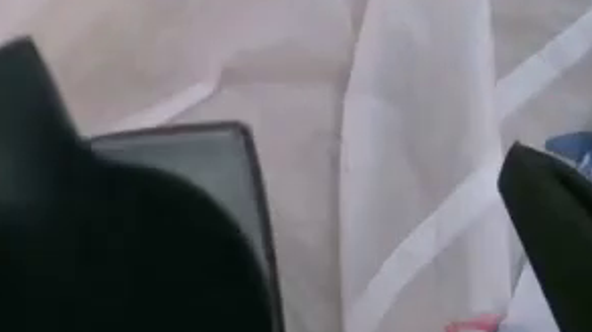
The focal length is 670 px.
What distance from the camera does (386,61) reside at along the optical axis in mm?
194

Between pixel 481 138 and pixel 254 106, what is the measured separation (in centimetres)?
6.2

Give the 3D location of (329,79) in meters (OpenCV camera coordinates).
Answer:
(0.008, -0.024, 0.194)

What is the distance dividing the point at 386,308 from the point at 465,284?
21 mm

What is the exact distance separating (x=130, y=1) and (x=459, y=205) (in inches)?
4.07

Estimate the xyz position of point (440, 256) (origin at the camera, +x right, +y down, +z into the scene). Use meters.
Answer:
(0.037, 0.024, 0.178)

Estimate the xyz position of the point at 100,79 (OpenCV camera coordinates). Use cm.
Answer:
(-5.5, -2.4, 18.1)

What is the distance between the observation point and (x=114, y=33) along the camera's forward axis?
179 mm

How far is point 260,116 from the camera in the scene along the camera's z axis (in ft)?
0.629

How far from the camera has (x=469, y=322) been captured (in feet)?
0.573

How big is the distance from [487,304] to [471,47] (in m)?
0.070

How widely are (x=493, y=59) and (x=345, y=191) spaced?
0.054 meters

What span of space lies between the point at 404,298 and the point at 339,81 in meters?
0.063

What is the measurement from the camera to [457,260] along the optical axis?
0.178 m

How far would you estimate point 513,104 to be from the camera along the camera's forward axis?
189 mm

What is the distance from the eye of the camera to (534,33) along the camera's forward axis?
19.6cm

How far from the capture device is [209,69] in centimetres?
19.3

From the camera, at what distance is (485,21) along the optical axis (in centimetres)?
19.6
